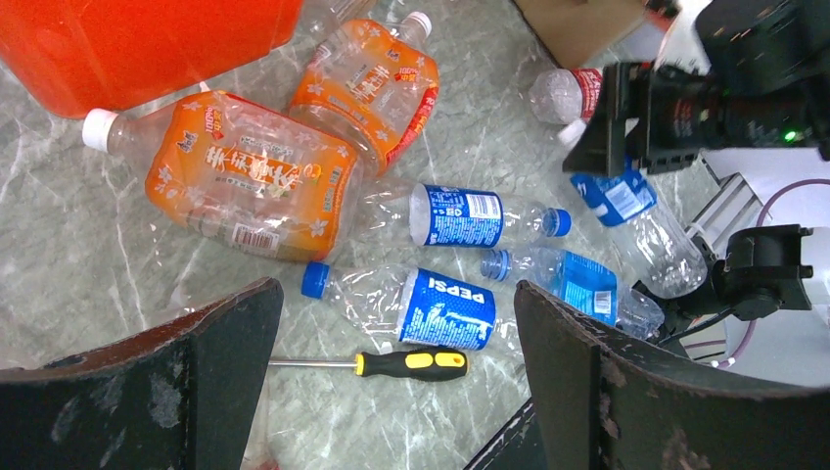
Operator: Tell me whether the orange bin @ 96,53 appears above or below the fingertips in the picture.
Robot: above
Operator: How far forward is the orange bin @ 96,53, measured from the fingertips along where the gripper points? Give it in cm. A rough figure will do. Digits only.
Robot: 20
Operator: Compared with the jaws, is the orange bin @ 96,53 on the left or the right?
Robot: left
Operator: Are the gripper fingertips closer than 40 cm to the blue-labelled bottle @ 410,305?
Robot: yep
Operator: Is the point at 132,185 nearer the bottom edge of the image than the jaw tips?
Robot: nope
